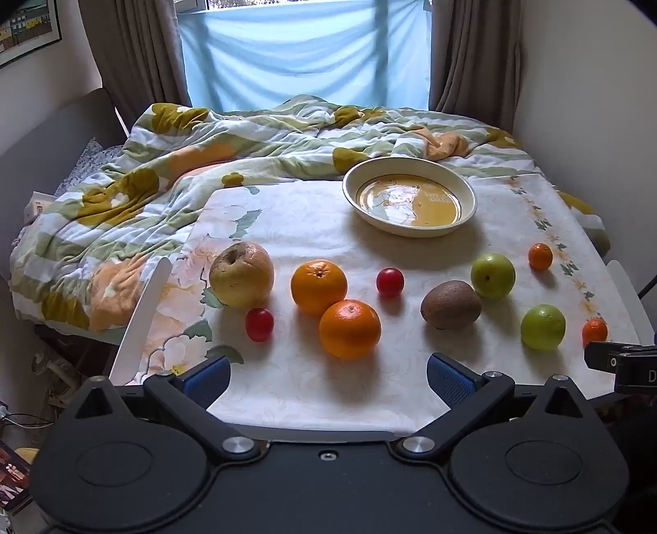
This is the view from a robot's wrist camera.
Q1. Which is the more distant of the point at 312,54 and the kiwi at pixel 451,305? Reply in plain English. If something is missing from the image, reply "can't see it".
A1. Seen from the camera, of the point at 312,54 and the kiwi at pixel 451,305 the further one is the point at 312,54.

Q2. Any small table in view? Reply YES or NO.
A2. YES

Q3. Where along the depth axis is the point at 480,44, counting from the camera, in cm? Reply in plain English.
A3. In camera coordinates, the point at 480,44 has a depth of 98.1 cm.

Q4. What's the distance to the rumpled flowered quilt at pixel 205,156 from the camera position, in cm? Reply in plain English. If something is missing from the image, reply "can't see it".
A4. In this image, the depth of the rumpled flowered quilt at pixel 205,156 is roughly 89.3 cm.

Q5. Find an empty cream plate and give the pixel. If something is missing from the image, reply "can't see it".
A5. 410,201

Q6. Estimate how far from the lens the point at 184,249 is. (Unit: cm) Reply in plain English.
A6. The range from the camera to the point at 184,249 is 39.8 cm.

